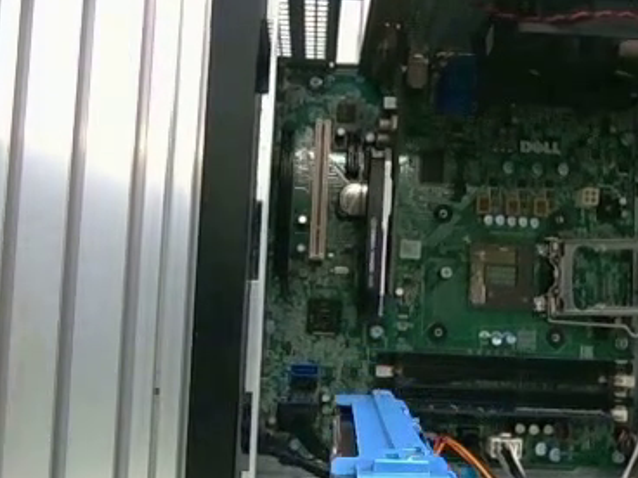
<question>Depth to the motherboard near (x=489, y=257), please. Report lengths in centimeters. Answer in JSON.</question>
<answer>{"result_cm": 42.8}</answer>
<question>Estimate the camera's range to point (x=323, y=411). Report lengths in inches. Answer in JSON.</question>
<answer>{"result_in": 16.1}</answer>
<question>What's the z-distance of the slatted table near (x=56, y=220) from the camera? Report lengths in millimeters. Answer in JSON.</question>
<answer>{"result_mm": 451}</answer>
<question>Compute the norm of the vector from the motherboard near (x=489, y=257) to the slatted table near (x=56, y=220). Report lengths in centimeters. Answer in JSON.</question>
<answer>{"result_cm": 27.7}</answer>
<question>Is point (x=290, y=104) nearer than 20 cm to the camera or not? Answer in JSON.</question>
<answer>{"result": false}</answer>
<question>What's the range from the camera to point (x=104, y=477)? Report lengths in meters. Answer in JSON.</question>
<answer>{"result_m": 0.428}</answer>
